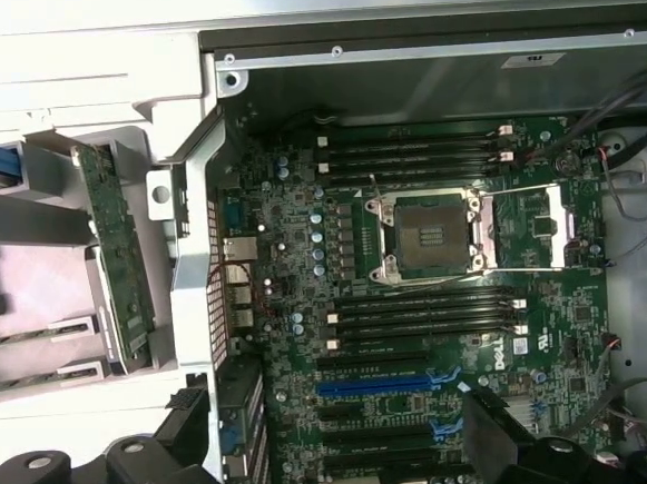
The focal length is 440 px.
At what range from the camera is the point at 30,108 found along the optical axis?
0.37 m

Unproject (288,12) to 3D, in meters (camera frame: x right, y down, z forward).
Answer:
(-0.029, -0.193, 0.372)

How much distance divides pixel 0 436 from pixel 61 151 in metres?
0.26

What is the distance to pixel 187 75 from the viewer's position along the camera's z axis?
203mm

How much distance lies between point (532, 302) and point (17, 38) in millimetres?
487

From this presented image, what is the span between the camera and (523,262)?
14.22 inches

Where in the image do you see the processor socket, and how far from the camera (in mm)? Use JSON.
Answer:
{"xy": [427, 233], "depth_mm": 356}

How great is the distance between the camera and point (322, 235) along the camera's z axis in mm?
353

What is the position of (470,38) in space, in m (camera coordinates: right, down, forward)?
(0.072, -0.100, 0.219)

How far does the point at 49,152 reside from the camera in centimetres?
35.0

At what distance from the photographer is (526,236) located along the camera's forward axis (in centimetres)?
36.2

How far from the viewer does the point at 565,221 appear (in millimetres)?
304

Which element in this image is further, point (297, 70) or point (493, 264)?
point (493, 264)

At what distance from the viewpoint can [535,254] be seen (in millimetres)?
362

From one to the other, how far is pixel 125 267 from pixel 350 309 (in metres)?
0.17

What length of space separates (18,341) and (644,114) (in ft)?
1.82

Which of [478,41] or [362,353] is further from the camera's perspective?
[362,353]

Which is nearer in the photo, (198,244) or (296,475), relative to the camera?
(198,244)
